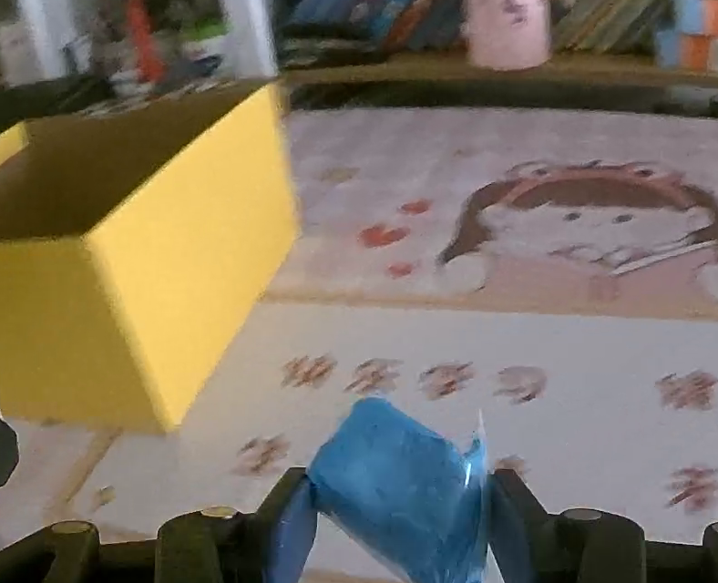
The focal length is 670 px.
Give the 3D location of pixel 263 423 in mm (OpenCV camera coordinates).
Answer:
(-48, 65, 335)

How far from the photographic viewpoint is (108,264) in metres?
0.284

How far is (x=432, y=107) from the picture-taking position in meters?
0.769

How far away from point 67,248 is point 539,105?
1.871 ft

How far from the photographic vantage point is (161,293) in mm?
327

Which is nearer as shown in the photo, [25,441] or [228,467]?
[228,467]

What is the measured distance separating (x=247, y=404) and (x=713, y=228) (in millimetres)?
333

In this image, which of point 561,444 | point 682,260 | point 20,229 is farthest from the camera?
point 20,229

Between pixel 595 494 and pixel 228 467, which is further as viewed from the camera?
pixel 228 467

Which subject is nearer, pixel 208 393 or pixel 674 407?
pixel 674 407

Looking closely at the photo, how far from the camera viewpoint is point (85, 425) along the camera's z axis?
0.351 metres

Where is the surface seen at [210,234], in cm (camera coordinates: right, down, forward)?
(-8.2, -3.2, 37.4)

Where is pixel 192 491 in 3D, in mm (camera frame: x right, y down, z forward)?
(-78, 92, 302)

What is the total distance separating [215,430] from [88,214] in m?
0.283

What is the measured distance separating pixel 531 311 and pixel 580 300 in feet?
0.106

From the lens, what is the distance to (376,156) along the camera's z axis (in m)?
0.614

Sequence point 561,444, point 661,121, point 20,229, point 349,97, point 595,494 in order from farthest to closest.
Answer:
1. point 349,97
2. point 661,121
3. point 20,229
4. point 561,444
5. point 595,494

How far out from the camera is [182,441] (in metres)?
0.332

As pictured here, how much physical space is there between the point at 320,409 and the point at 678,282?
227mm

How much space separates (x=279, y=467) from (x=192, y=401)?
0.241 feet

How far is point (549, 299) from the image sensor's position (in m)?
0.389

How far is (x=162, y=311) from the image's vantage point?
327 millimetres

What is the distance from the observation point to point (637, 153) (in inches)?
21.78
